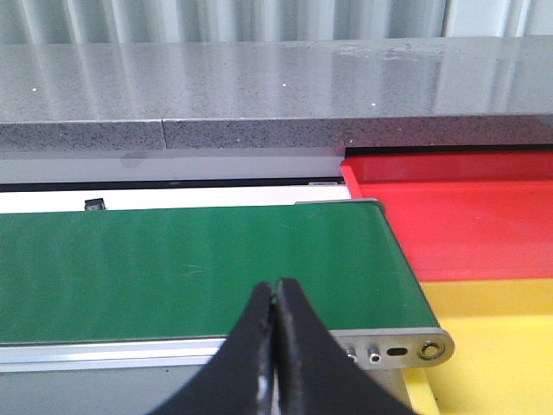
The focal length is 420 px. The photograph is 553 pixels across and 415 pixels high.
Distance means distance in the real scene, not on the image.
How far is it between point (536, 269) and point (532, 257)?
0.021 metres

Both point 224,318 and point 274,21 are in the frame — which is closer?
point 224,318

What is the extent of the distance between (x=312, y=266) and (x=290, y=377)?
0.226 metres

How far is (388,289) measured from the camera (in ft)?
0.904

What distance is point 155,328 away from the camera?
25.1cm

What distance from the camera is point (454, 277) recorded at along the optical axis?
0.339 meters

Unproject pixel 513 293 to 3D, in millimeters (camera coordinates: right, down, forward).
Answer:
(188, 75, 337)

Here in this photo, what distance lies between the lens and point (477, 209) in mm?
489

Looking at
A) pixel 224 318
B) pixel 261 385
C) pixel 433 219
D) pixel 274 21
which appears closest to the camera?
pixel 261 385

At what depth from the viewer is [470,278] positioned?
337 millimetres

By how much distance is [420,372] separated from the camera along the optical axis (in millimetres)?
258

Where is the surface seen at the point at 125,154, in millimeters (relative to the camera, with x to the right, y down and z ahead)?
(-186, -54, 535)

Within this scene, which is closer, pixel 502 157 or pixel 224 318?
pixel 224 318

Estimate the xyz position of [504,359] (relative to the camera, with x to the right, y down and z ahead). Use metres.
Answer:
(0.164, 0.115, 0.306)

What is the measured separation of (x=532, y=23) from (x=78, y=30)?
100.1 centimetres

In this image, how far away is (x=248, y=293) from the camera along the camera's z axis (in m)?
0.276

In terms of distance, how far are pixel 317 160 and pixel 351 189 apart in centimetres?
8.3

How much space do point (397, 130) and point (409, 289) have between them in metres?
0.276

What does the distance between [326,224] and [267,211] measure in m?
0.052

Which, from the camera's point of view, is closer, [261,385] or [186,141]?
[261,385]

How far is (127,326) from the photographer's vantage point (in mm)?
254

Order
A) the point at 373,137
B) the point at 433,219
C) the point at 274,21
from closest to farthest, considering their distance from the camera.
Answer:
the point at 433,219 < the point at 373,137 < the point at 274,21

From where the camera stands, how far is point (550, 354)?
30.8 cm
